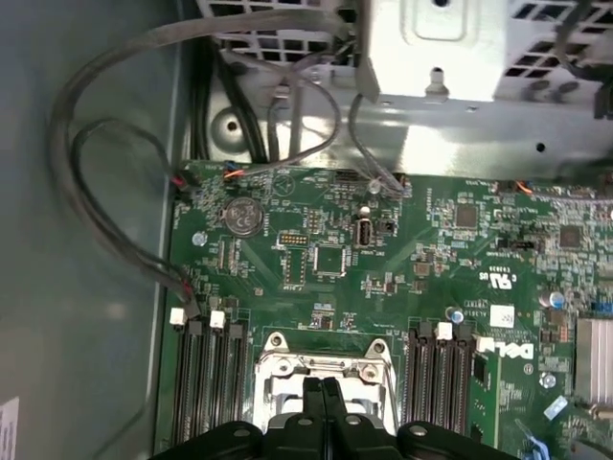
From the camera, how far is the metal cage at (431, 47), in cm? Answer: Its depth is about 12.9 centimetres.
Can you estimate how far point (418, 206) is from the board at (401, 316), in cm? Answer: Just about 6.1 centimetres.
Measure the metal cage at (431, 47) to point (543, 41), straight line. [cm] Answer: Straight line: 9.3 centimetres.
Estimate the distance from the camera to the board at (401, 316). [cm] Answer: Estimated at 20.6 centimetres.
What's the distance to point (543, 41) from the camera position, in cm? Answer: Roughly 18.1 centimetres from the viewpoint.
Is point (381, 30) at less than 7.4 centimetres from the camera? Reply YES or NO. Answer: NO
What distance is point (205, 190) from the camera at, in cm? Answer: The depth is 21.1 centimetres.
